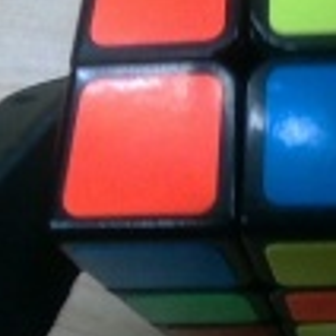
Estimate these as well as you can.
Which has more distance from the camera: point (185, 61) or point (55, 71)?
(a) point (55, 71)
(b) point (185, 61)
(a) point (55, 71)
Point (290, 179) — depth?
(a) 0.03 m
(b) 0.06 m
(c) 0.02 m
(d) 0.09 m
(b) 0.06 m
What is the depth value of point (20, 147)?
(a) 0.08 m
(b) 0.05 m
(a) 0.08 m
